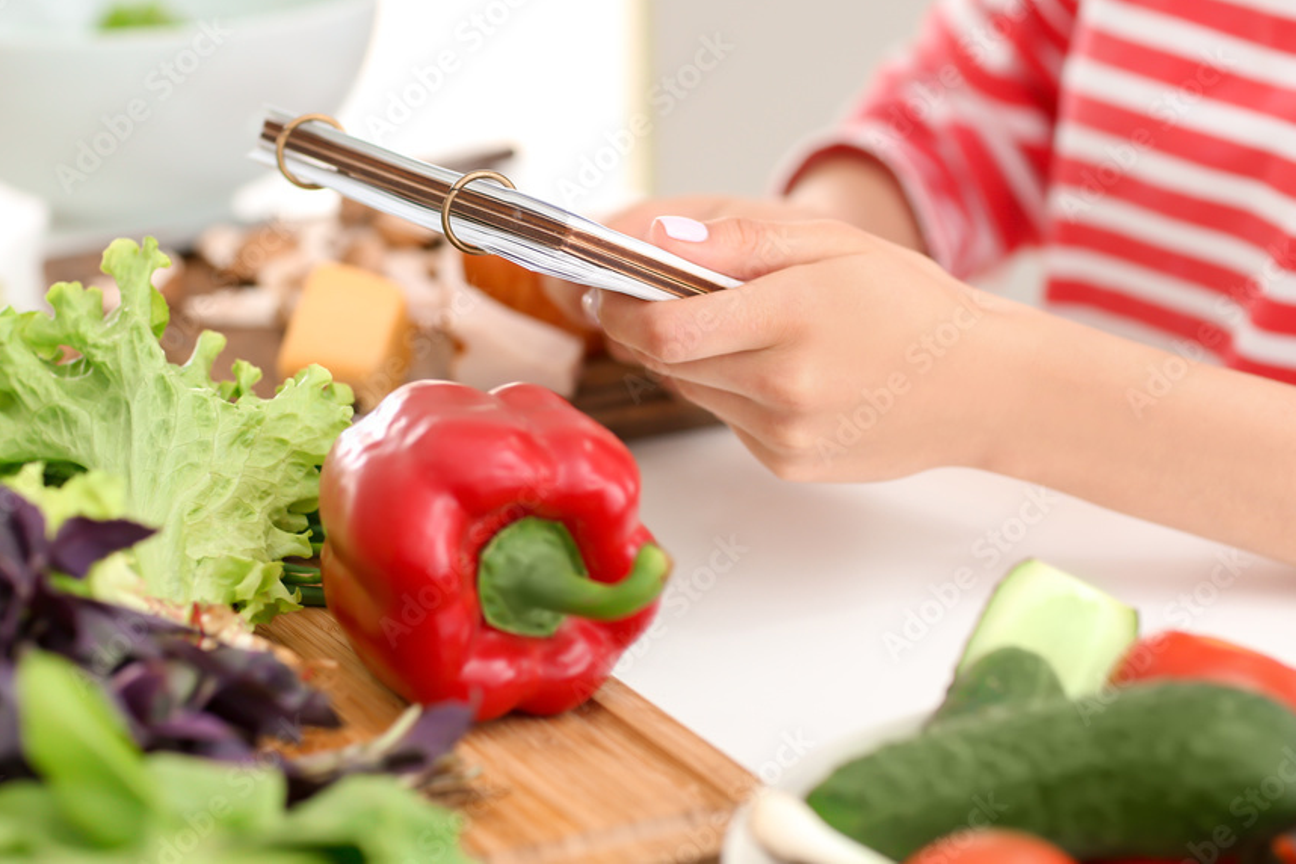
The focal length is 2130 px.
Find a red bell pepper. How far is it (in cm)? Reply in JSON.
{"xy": [487, 547], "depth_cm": 64.1}
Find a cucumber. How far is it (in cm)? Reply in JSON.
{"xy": [1055, 626], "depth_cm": 59.8}
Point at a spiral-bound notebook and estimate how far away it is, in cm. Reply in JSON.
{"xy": [476, 213], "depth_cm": 64.4}
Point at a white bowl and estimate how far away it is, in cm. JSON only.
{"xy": [129, 82], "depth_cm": 97.3}
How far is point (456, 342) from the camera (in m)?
0.908
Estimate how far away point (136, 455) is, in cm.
67.4
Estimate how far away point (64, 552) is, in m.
0.575
